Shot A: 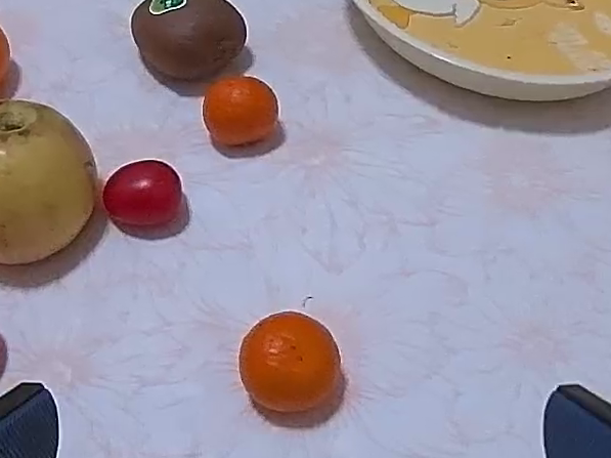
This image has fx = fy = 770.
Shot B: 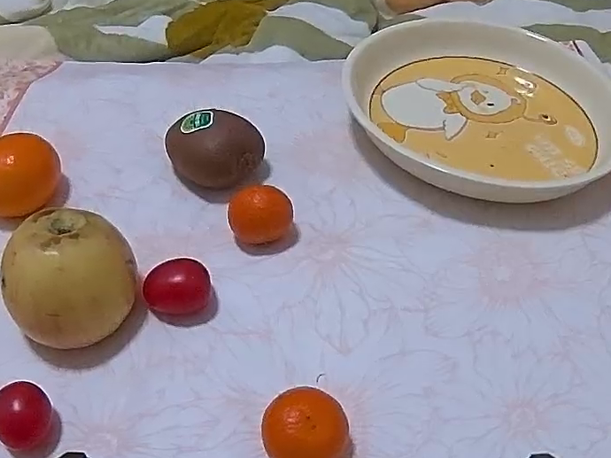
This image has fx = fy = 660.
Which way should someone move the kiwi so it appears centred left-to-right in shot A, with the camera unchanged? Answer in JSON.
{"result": "right"}

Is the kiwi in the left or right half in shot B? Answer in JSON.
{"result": "left"}

